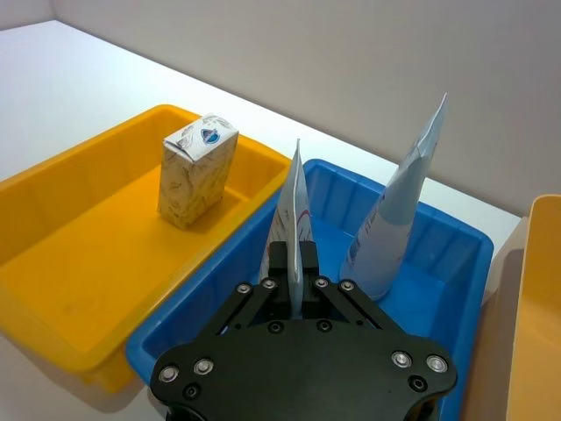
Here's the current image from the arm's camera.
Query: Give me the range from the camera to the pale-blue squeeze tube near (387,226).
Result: 225 mm.
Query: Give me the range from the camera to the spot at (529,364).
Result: 277 mm.
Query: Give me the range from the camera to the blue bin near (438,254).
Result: 310 mm.
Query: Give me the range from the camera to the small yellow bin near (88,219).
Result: 322 mm.
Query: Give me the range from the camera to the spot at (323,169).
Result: 322 mm.
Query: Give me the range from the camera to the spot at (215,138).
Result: 274 mm.
